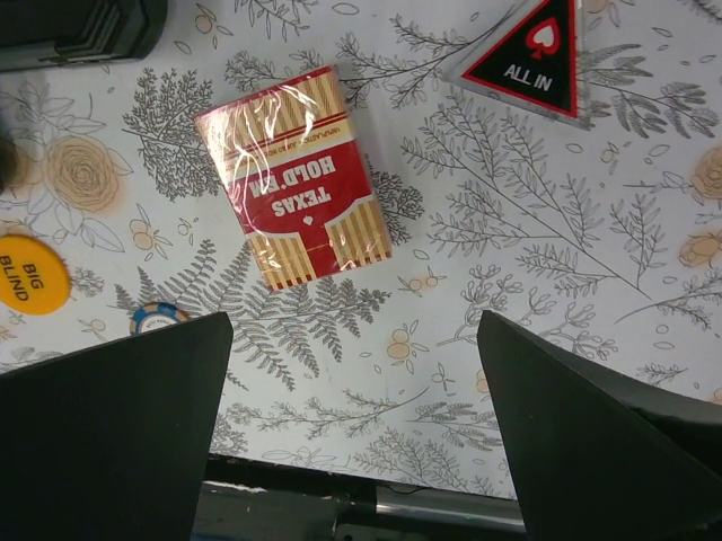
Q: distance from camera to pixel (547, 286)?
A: about 24cm
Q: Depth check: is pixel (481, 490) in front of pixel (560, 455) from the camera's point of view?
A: no
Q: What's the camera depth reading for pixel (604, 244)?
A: about 23cm
